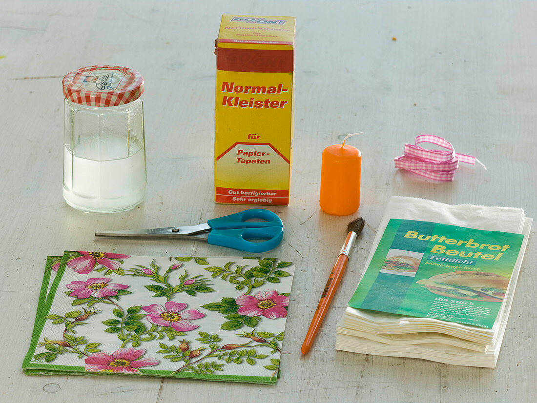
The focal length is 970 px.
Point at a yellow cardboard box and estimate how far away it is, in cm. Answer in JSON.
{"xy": [254, 110], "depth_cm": 74.1}
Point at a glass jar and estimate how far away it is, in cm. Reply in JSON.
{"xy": [104, 139], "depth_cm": 74.7}
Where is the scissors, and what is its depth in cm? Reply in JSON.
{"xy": [220, 231], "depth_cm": 73.2}
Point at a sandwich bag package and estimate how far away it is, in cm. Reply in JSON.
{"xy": [437, 282], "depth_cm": 66.6}
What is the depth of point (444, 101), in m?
0.940
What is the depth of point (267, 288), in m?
0.685
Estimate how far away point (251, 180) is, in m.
0.771
